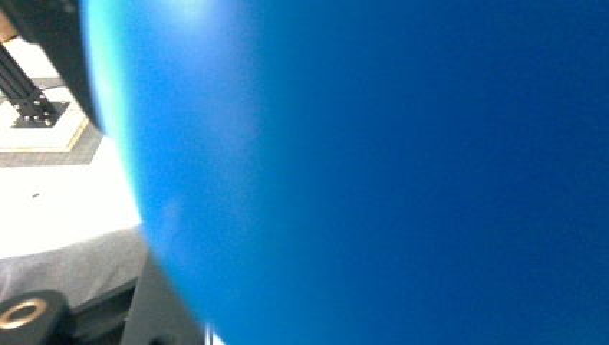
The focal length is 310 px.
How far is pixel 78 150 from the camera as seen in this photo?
1.39 meters

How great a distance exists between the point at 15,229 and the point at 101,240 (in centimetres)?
104.0

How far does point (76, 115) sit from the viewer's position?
153.6cm

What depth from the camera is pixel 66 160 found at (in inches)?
52.94

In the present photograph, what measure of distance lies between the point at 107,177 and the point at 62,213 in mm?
211

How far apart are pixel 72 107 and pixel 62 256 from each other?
159.5 cm

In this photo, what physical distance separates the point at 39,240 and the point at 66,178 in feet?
1.03

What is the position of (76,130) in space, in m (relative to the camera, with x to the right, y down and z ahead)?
(-1.078, -0.205, 1.473)

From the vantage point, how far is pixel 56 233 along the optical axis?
1.07 meters

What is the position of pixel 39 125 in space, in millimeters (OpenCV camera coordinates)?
(-1237, -222, 1449)

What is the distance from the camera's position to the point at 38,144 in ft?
4.48

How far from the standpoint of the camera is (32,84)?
1.38 m

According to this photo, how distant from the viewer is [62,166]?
4.329 ft

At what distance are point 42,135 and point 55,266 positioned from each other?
144.2cm

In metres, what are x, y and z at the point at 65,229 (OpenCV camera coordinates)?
(-0.841, 0.198, 1.092)

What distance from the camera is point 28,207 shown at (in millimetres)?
1145

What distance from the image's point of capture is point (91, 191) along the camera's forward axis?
4.050 ft
